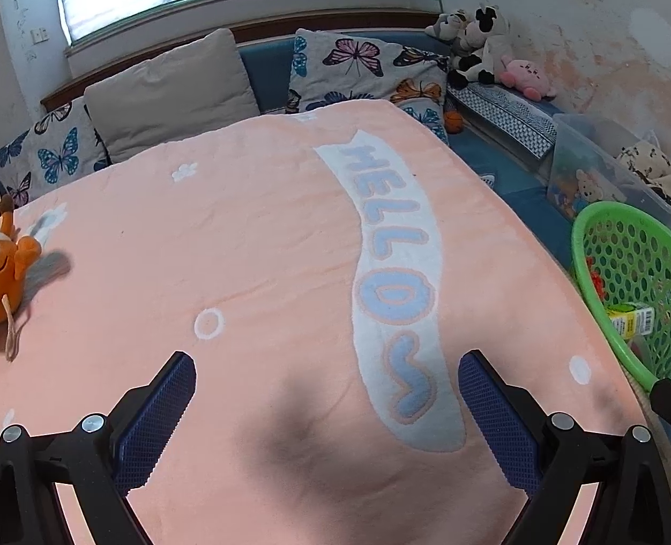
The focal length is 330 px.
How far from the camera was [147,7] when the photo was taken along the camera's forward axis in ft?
3.840

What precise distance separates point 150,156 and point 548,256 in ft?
1.843

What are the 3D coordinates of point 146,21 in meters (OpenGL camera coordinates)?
(-1.019, 1.356, -1.175)

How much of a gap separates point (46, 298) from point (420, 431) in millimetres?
389

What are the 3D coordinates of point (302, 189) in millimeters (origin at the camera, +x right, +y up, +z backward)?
(-36, 90, -350)

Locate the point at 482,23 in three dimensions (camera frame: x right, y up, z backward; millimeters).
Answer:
(562, 923, -885)

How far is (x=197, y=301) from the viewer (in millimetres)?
253

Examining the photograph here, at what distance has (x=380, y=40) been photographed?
0.981 metres

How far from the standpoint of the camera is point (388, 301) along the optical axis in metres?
0.245

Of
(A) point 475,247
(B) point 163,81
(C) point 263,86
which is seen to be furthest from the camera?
(C) point 263,86

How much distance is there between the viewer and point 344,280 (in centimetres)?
26.1

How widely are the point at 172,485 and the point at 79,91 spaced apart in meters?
1.705

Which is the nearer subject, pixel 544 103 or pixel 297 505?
pixel 297 505

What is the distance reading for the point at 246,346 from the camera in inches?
8.78

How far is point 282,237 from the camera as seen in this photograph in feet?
0.982

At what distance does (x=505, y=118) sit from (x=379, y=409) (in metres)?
1.092

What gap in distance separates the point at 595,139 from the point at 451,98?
602mm

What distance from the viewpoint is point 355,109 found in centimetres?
50.0

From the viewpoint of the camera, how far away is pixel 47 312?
0.826 feet

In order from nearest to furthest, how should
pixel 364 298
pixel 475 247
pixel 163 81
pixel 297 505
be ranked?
pixel 297 505, pixel 364 298, pixel 475 247, pixel 163 81

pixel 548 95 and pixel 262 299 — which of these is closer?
pixel 262 299

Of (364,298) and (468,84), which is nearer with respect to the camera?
(364,298)

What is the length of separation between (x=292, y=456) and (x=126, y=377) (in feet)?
0.458
